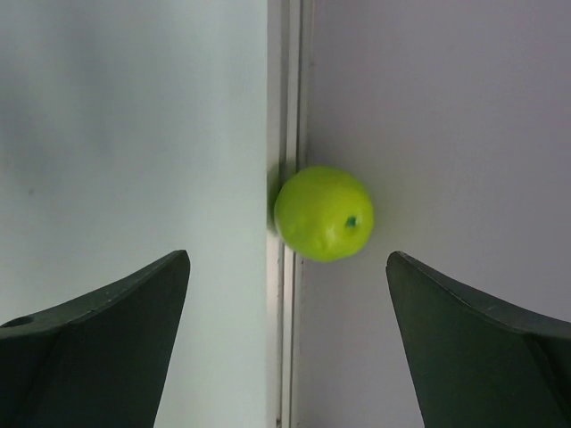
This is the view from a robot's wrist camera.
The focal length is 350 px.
- Camera distance of the yellow-green fruit (centimetres)?
- 24.6 centimetres
- Determine the physical width of the yellow-green fruit. I need it in centimetres.
- 7.5 centimetres
